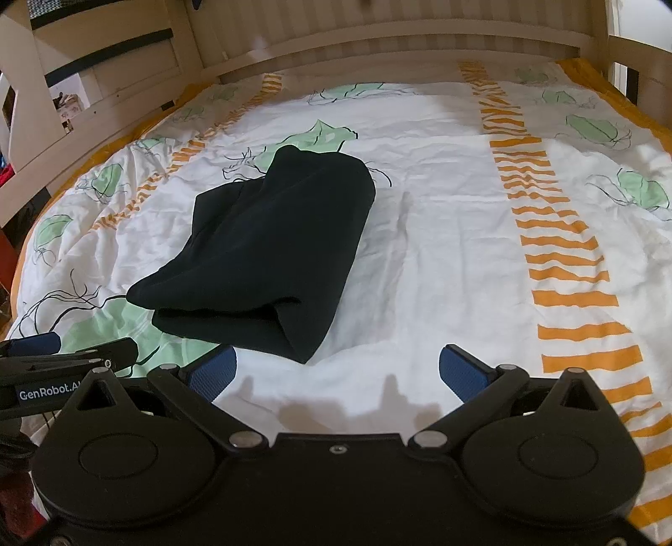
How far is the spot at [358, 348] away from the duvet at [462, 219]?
19.1 cm
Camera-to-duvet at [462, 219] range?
32.2 cm
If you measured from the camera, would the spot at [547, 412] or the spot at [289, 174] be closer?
the spot at [547, 412]
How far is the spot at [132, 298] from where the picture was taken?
25.3 cm
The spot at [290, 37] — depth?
104.9 cm
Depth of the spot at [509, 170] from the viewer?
38.3 cm
